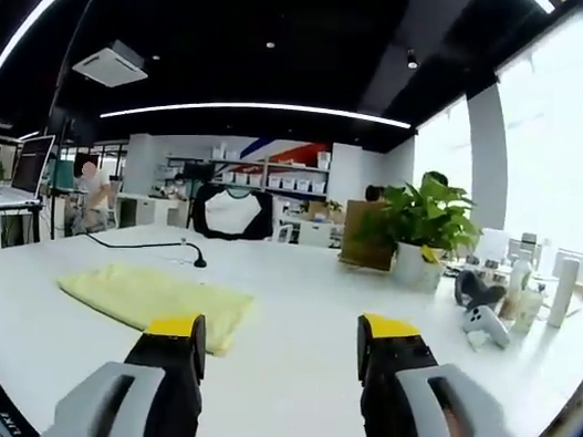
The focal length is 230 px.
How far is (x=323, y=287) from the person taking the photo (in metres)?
0.601

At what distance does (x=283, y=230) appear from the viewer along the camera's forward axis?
2.983m

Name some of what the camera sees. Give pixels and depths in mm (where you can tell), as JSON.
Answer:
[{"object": "potted plant", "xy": [417, 232], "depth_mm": 626}, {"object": "black-and-white chair", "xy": [226, 212], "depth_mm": 1272}, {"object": "garment", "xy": [152, 299], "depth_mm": 352}, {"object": "table", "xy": [295, 377], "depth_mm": 239}, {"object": "game controller", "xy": [480, 323]}]

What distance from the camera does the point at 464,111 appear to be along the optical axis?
2239 mm

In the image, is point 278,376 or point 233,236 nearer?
point 278,376

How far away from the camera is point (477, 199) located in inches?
79.81

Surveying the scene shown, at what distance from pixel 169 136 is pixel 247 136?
7.268 feet

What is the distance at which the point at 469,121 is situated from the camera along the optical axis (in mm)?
2107

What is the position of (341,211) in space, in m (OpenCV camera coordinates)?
(0.706, -0.092, 3.267)

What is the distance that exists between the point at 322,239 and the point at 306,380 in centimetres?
282.1

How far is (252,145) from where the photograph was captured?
5.362 metres

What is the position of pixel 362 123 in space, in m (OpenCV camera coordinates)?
(1.508, -1.990, 4.479)

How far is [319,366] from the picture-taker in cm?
26.6

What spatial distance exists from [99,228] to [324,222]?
2722mm

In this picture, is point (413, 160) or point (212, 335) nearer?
point (212, 335)

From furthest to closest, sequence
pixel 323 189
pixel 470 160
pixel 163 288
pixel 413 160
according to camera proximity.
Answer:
pixel 323 189 → pixel 413 160 → pixel 470 160 → pixel 163 288

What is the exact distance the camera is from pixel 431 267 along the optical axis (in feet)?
1.964

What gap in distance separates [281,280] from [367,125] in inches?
187.52
